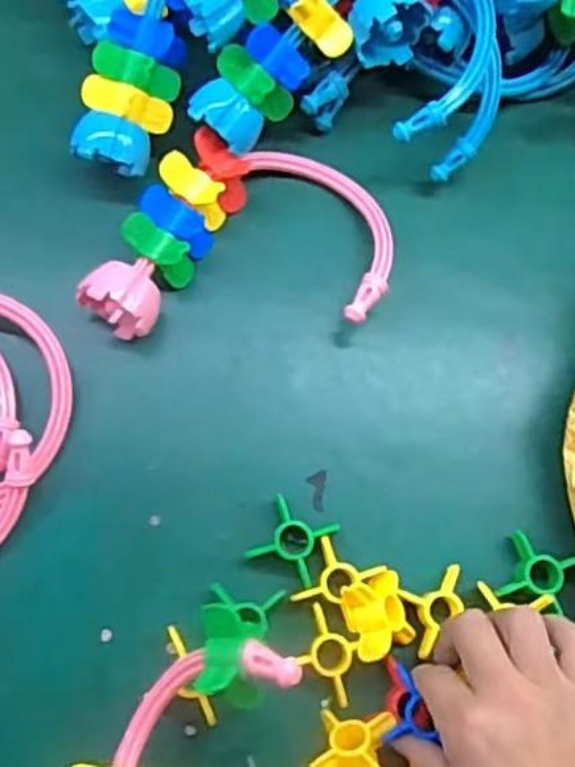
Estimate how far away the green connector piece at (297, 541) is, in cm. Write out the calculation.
Edges: (245, 551), (312, 585)
True size ~ 4.5 cm
Size in the image = sqrt((312 - 245)**2 + (585 - 551)**2) = 75 px
Focal length ~ 800 px
Distance from the camera = focal length * true size / size in the image = 800 * 4.5 / 75 = 48.0 cm
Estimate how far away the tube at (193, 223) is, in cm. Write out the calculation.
Edges: (76, 286), (393, 262)
True size ~ 20.2 cm
Size in the image = sqrt((393 - 76)**2 + (286 - 262)**2) = 318 px
Distance from the camera = focal length * true size / size in the image = 800 * 20.2 / 318 = 50.8 cm
